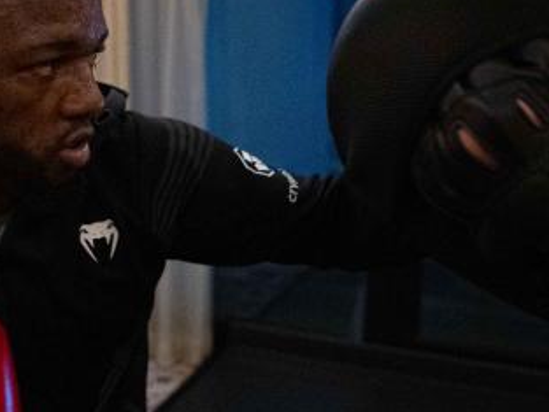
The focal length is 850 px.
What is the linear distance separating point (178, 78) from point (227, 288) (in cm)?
98

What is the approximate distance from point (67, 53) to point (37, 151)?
12 cm

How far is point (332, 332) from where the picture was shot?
3.39 metres

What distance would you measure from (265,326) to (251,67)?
42.1 inches

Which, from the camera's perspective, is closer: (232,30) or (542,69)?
(542,69)

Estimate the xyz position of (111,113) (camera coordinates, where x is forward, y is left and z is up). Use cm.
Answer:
(114, 22, 13)

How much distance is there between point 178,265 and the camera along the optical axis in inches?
128

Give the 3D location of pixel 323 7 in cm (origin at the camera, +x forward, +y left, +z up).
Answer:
(371, -20, 84)

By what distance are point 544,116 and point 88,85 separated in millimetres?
518

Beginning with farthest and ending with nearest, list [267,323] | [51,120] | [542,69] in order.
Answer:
[267,323] → [51,120] → [542,69]

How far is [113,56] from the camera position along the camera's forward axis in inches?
118

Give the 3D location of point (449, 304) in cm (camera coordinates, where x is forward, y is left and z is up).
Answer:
(356, -69, -40)

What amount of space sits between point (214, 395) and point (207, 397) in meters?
0.03

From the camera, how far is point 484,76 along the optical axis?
678 millimetres

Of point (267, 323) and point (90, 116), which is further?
point (267, 323)

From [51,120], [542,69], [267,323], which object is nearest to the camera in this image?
[542,69]

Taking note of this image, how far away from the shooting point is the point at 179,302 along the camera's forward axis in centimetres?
329

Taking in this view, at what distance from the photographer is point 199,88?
3.05 m

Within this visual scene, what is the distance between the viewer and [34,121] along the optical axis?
945mm

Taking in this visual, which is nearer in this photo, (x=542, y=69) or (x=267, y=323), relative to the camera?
(x=542, y=69)

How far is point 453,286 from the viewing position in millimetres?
3582

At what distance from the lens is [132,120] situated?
3.88ft

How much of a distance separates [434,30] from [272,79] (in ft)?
9.89
